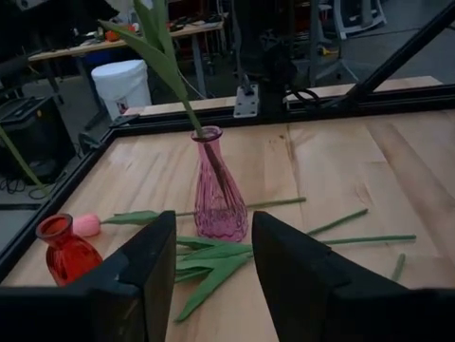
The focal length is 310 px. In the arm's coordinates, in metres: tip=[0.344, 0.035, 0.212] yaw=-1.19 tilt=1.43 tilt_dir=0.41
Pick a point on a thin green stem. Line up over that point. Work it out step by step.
Thin green stem: at (324, 228)
Where the gripper would land: below the picture
Error right in the picture ≈ 0.125 m
Error up in the picture ≈ 0.215 m
Picture right, in the arm's axes = (cos(yaw), sin(yaw)) = (cos(-1.19), sin(-1.19)) = (0.372, -0.928)
Picture up, in the arm's axes = (-sin(yaw), cos(yaw)) = (0.928, 0.372)
Move = error right × picture right + error up × picture up = 0.125 × (0.372, -0.928) + 0.215 × (0.928, 0.372) = (0.246, -0.036) m
Target = tip + move = (0.344, 0.035) + (0.246, -0.036) = (0.590, -0.001) m
Distance to move = √(0.246² + (-0.036)²) = 0.249 m
Lined up before moving (within 0.02 m)? 0.249 ≥ 0.02, so no
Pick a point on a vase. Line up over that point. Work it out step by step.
Vase: at (221, 212)
Where the gripper would land: below the picture
Error right in the picture ≈ 0.001 m
Error up in the picture ≈ 0.212 m
Picture right, in the arm's axes = (cos(yaw), sin(yaw)) = (cos(-1.19), sin(-1.19)) = (0.372, -0.928)
Picture up, in the arm's axes = (-sin(yaw), cos(yaw)) = (0.928, 0.372)
Move = error right × picture right + error up × picture up = 0.001 × (0.372, -0.928) + 0.212 × (0.928, 0.372) = (0.197, 0.078) m
Target = tip + move = (0.344, 0.035) + (0.197, 0.078) = (0.541, 0.113) m
Distance to move = √(0.197² + 0.078²) = 0.212 m
Lined up before moving (within 0.02 m)? 0.212 ≥ 0.02, so no
